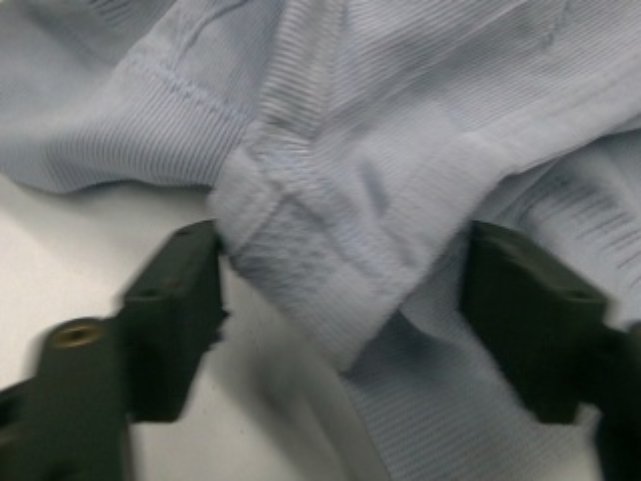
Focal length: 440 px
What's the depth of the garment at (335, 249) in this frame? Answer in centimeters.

9.7

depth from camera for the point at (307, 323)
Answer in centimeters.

10.1

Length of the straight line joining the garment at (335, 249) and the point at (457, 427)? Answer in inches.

2.3

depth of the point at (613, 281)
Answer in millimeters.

128

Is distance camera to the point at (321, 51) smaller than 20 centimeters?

Yes

